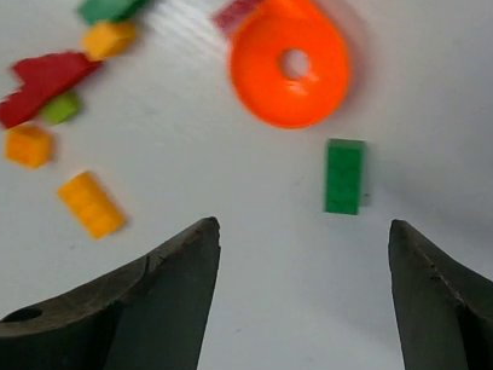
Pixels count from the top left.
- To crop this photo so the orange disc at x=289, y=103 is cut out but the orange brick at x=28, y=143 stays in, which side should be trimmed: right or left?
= right
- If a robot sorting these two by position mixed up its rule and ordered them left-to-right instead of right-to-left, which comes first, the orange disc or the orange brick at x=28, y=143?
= the orange brick
